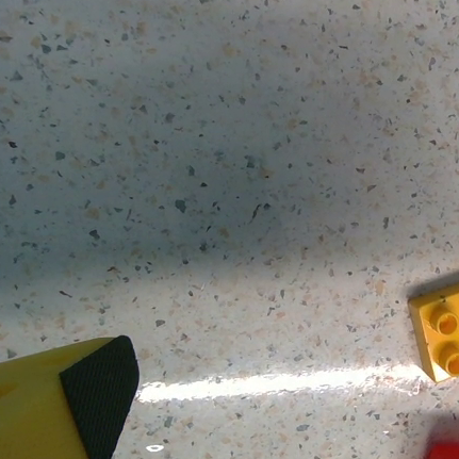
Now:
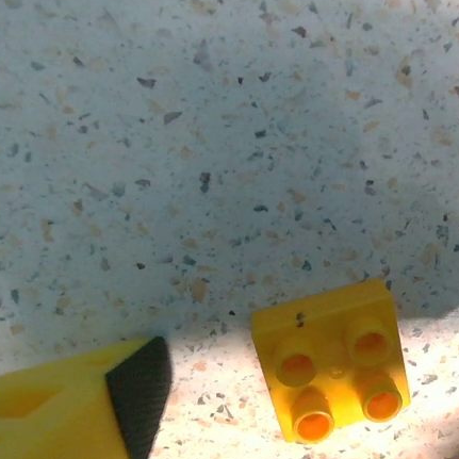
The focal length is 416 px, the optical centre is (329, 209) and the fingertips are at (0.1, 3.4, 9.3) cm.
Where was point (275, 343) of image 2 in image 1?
[430, 313]
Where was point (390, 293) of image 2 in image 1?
out of view
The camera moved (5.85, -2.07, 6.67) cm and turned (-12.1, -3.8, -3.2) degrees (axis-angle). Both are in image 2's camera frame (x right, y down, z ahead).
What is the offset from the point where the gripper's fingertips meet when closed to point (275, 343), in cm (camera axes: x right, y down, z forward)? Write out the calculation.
Match in image 1: (430, 313)
Lens distortion: small
Without the rotation = (430, 313) rotated by (12.1, 3.8, 3.2) degrees = (453, 230)
Parallax in x = 453 - 275 = 178 px
Pixels from centre = 453 - 329 = 124 px
Depth = (focal length · move right - pixels from centre · move ahead) / parallax = (416 · 5.85 - 124 · 6.67) / 178 = (2433.6 - 827.08) / 178 = 1606.52 / 178 = 9.0 cm
Right of the camera = (x - centre x) · depth / focal length = (275 - 329) · 9.0 / 416 = -1.2 cm
Down from the camera = (y - centre y) · depth / focal length = (343 - 209) · 9.0 / 416 = 2.9 cm
Offset = (right, down, depth) - fingertips = (-1.2, 2.9, 9.0) - (0.1, 3.4, 9.3) = (-1.3, -0.5, -0.3) cm
Between the fingers? yes
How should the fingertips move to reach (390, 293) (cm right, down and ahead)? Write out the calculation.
Match in image 1: out of view, so can't triangulate
Depth ≈ 9.3 cm
Right of the camera = (x - centre x) · depth / focal length = (390 - 329) · 9.3 / 416 = 1.4 cm
Down from the camera = (y - centre y) · depth / focal length = (293 - 209) · 9.3 / 416 = 1.9 cm
Offset = (right, down, depth) - fingertips = (1.4, 1.9, 9.3) - (0.1, 3.4, 9.3) = (1.3, -1.5, 0.0) cm
Between the fingers? maybe
